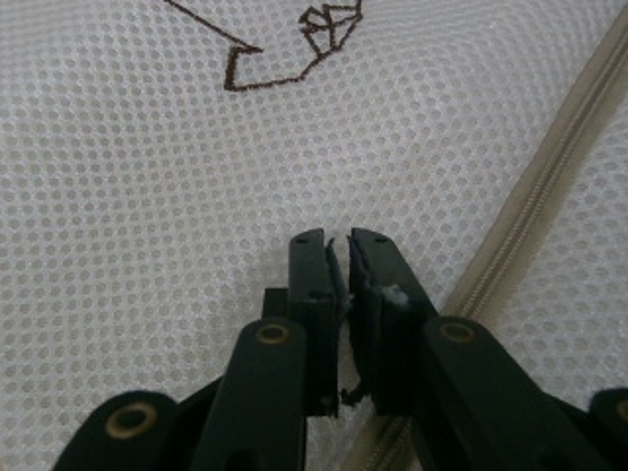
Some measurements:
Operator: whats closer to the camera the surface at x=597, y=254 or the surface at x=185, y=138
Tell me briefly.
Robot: Looks like the surface at x=597, y=254.
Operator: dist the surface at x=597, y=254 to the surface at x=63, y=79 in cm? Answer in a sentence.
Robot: I'd say 14.9 cm.
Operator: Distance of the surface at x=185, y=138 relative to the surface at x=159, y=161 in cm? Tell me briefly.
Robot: roughly 1.1 cm
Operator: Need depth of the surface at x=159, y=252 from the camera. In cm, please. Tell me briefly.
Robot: Roughly 11.5 cm from the viewpoint.
